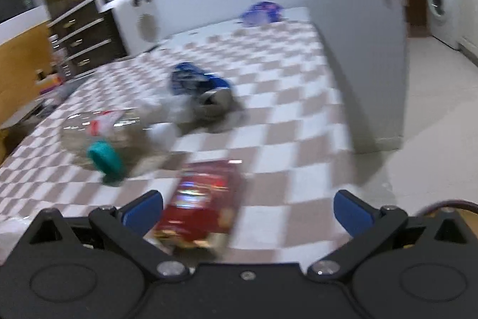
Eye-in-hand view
If the bottle at pixel x=109, y=133 had been mistakenly moved to exactly where the red packet at pixel x=205, y=200 is, which way would it need to go back in the image, left or right?
Answer: left
Where would you grab the washing machine at pixel x=440, y=1, its right or left side, to pull it in toward the middle of the image?
Answer: left
If the red packet at pixel x=205, y=200 were moved to the other side of the bottle at pixel x=109, y=133, which way would it travel in the picture, right or left?
Answer: left
Cropping in from just one edge, from which edge, top or bottom, would the red packet at pixel x=205, y=200 survive longer than the bottle at pixel x=109, y=133?
Answer: top
